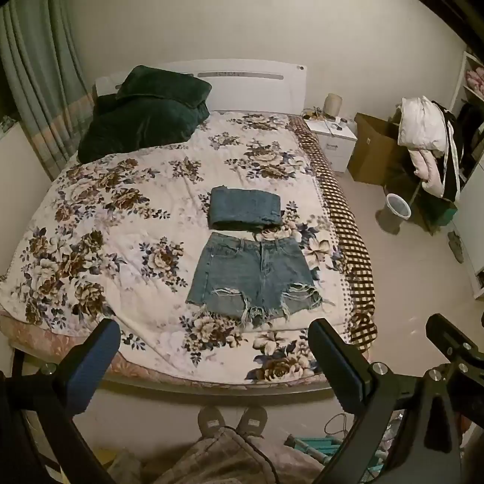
> Does the denim garment near (252, 281) measure wider than 900 mm across? True or false?
false
> From this vantage point, how far off is the bed cover near (113, 242)? Answer in a sentence.
As far as I can tell, the bed cover near (113, 242) is 907 mm from the camera.
